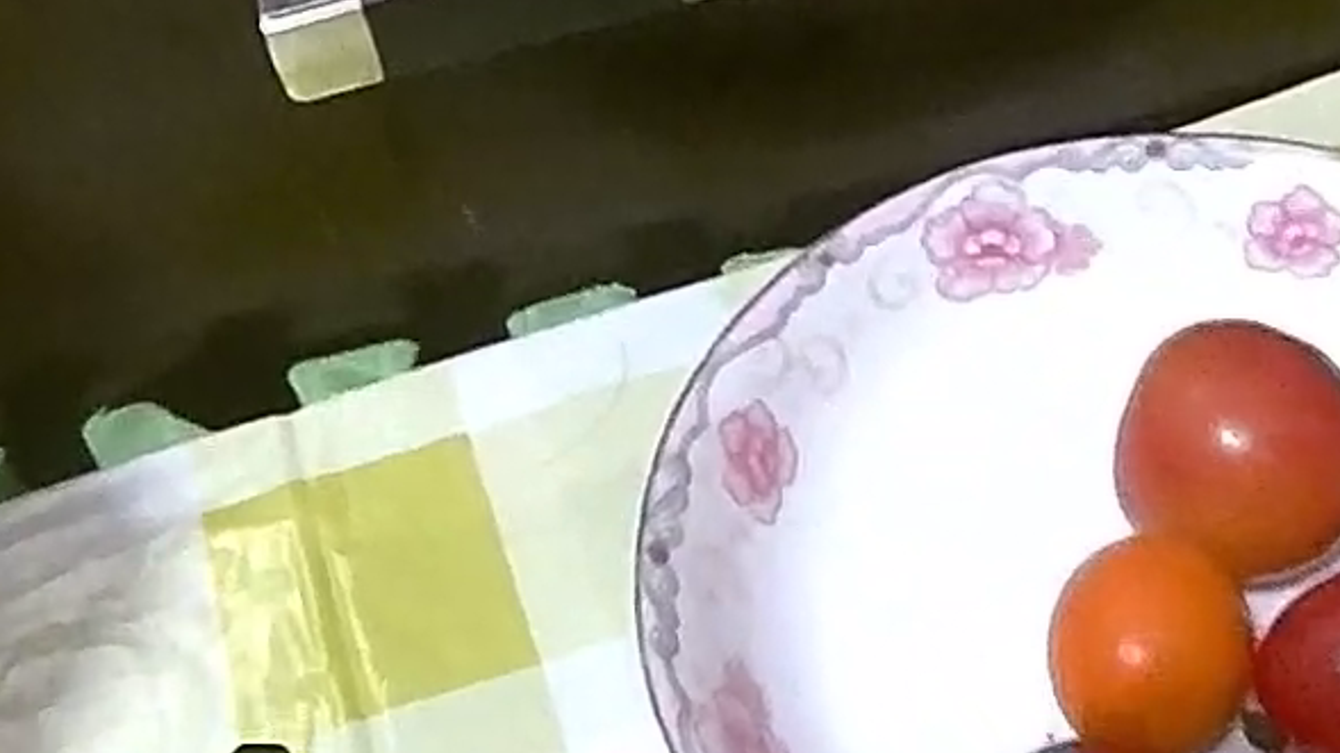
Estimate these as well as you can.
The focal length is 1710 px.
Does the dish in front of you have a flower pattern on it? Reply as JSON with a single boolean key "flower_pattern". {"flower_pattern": true}
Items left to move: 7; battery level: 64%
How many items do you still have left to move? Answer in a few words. 7 items
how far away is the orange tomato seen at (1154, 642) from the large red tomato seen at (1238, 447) approximately 3 cm
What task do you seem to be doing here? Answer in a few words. Handling tomatoes on a plate
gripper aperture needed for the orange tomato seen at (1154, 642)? approximately 3 cm
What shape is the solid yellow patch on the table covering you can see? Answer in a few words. Roughly square
